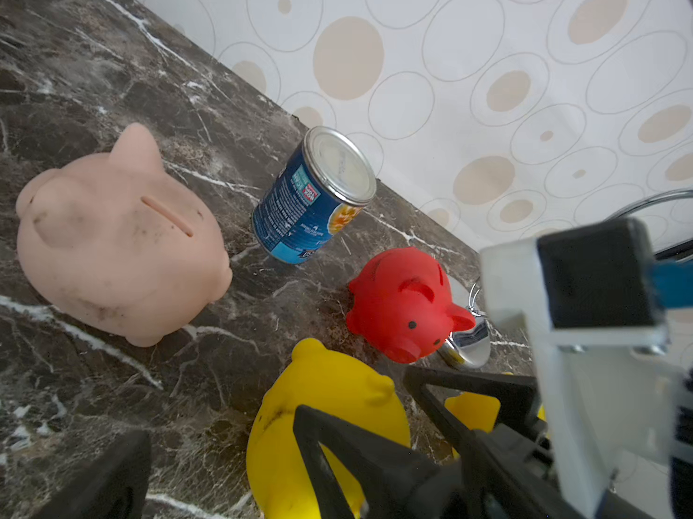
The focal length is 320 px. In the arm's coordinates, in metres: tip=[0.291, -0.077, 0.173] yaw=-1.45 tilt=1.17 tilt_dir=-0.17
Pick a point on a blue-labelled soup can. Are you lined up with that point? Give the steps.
Blue-labelled soup can: pixel (321, 191)
Where the gripper would land if lowered vertically: (161, 478)
Offset right in the picture ≈ 0.059 m
Offset up in the picture ≈ 0.196 m
Picture right, in the arm's axes = (cos(yaw), sin(yaw)) = (cos(-1.45), sin(-1.45)) = (0.121, -0.993)
Picture up, in the arm's axes = (-sin(yaw), cos(yaw)) = (0.993, 0.121)
Move = offset right × picture right + offset up × picture up = 0.059 × (0.121, -0.993) + 0.196 × (0.993, 0.121) = (0.202, -0.035) m
Target = tip + move = (0.291, -0.077) + (0.202, -0.035) = (0.493, -0.112) m
Length of the move = √(0.202² + (-0.035)²) = 0.205 m
Lined up (within 0.02 m)? 0.205 ≥ 0.02, so no
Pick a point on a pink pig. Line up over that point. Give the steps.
Pink pig: pixel (124, 257)
Where the gripper would land if lowered vertically: (161, 478)
Offset right in the picture ≈ -0.063 m
Offset up in the picture ≈ 0.085 m
Picture right, in the arm's axes = (cos(yaw), sin(yaw)) = (cos(-1.45), sin(-1.45)) = (0.121, -0.993)
Picture up, in the arm's axes = (-sin(yaw), cos(yaw)) = (0.993, 0.121)
Move = offset right × picture right + offset up × picture up = -0.063 × (0.121, -0.993) + 0.085 × (0.993, 0.121) = (0.077, 0.073) m
Target = tip + move = (0.291, -0.077) + (0.077, 0.073) = (0.368, -0.004) m
Length of the move = √(0.077² + 0.073²) = 0.106 m
Lined up already (within 0.02 m)? 0.106 ≥ 0.02, so no
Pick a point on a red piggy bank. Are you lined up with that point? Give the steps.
Red piggy bank: pixel (405, 314)
Where the gripper would land if lowered vertically: (161, 478)
Offset right in the picture ≈ 0.171 m
Offset up in the picture ≈ 0.126 m
Picture right, in the arm's axes = (cos(yaw), sin(yaw)) = (cos(-1.45), sin(-1.45)) = (0.121, -0.993)
Picture up, in the arm's axes = (-sin(yaw), cos(yaw)) = (0.993, 0.121)
Move = offset right × picture right + offset up × picture up = 0.171 × (0.121, -0.993) + 0.126 × (0.993, 0.121) = (0.146, -0.155) m
Target = tip + move = (0.291, -0.077) + (0.146, -0.155) = (0.437, -0.232) m
Length of the move = √(0.146² + (-0.155)²) = 0.213 m
Lined up (within 0.02 m)? 0.213 ≥ 0.02, so no
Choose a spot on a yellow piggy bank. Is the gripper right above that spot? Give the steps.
Yellow piggy bank: pixel (327, 380)
Where the gripper would land if lowered vertically: (161, 478)
Offset right in the picture ≈ 0.066 m
Offset up in the picture ≈ 0.047 m
Picture right, in the arm's axes = (cos(yaw), sin(yaw)) = (cos(-1.45), sin(-1.45)) = (0.121, -0.993)
Picture up, in the arm's axes = (-sin(yaw), cos(yaw)) = (0.993, 0.121)
Move = offset right × picture right + offset up × picture up = 0.066 × (0.121, -0.993) + 0.047 × (0.993, 0.121) = (0.055, -0.060) m
Target = tip + move = (0.291, -0.077) + (0.055, -0.060) = (0.346, -0.137) m
Length of the move = √(0.055² + (-0.060)²) = 0.081 m
Lined up (within 0.02 m)? 0.081 ≥ 0.02, so no
